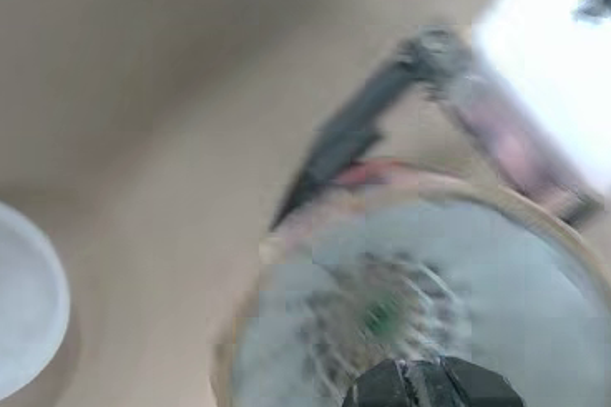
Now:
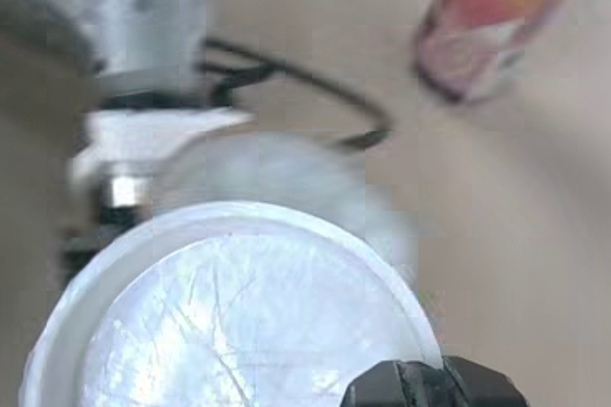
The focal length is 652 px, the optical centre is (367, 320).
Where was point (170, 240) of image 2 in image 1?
moved
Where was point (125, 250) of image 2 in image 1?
moved
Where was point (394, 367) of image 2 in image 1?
on the gripper
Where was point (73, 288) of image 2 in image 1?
moved
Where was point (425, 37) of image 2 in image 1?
out of view
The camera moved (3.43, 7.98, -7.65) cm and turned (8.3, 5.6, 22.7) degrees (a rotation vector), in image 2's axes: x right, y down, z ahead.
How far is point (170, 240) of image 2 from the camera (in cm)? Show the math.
Match in image 1: it moved, so can't triangulate
Estimated depth ~ 10.7 cm
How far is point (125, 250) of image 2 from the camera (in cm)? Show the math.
Match in image 1: it moved, so can't triangulate
Estimated depth ~ 10.5 cm
